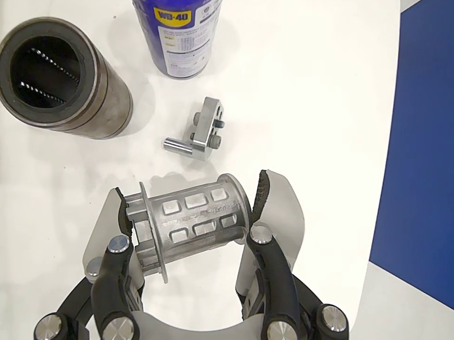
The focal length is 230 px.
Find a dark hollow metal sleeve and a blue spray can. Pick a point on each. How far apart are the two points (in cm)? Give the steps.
Dark hollow metal sleeve: at (63, 82), depth ≈ 13.6 cm
Blue spray can: at (179, 8), depth ≈ 8.8 cm
Offset in the image plane ≈ 7.8 cm
Depth offset = 13.6 - 8.8 = 4.8 cm
Total distance = √(offset in the image plane² + depth offset²) = √(7.8² + 4.8²) = 9.2 cm
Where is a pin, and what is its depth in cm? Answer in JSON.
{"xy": [178, 146], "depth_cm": 16.3}
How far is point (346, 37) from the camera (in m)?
0.177
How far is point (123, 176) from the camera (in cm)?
17.6
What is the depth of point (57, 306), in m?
0.183
